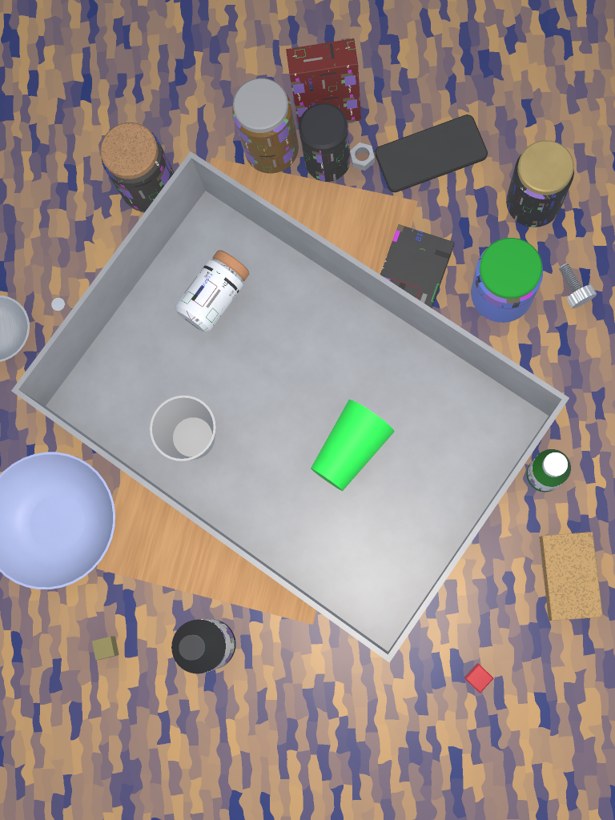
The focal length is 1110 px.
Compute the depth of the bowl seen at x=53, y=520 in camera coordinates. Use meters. 1.53 metres.
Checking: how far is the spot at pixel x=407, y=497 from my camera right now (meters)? 1.50 metres.
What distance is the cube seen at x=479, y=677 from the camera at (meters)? 1.43 metres.
